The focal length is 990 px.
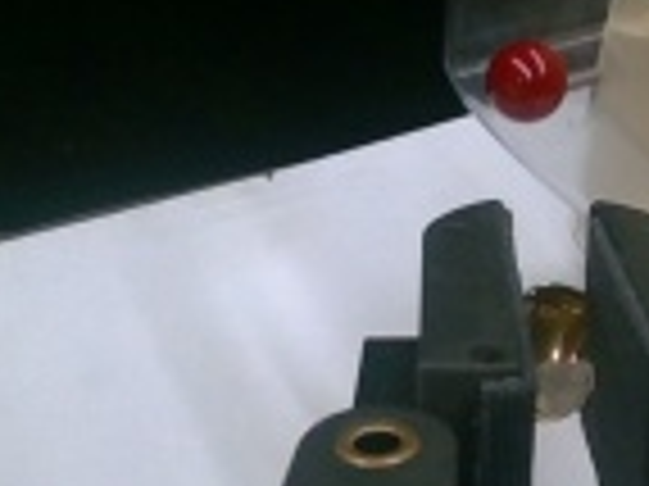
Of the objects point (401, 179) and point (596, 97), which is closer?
point (596, 97)

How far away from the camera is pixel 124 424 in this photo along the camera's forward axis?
12.36 inches

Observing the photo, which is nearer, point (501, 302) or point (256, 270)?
point (501, 302)

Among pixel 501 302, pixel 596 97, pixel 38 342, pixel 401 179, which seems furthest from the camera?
pixel 401 179

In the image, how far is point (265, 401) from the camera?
319 millimetres

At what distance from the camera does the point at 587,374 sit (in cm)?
9.6

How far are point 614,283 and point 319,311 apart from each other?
267mm

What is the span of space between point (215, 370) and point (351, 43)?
98.3cm

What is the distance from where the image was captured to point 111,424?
31.4 centimetres

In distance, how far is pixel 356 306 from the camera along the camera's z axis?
35.3 centimetres

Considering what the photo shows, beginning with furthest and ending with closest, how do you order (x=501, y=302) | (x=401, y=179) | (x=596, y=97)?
(x=401, y=179)
(x=596, y=97)
(x=501, y=302)

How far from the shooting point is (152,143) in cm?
122.4

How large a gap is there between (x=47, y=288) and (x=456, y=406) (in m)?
0.306

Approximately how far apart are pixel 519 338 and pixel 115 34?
1.106 m

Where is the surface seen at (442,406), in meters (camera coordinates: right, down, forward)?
(0.009, 0.013, 0.076)

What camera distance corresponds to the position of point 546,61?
20.2 cm

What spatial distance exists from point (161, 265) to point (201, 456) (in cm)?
9.2

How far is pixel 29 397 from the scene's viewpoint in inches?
12.69

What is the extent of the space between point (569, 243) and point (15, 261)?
0.207 m

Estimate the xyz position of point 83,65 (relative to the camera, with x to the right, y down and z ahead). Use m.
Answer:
(-0.263, -0.198, 1.132)

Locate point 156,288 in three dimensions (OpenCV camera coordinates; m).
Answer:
(-0.058, 0.016, 0.361)

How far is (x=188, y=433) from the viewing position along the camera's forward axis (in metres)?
0.310
